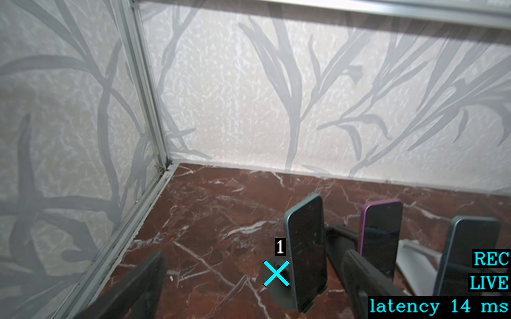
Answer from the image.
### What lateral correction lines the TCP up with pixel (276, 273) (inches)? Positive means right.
1.6

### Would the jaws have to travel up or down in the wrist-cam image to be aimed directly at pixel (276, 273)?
down

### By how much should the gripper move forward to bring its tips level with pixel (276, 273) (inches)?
5.4

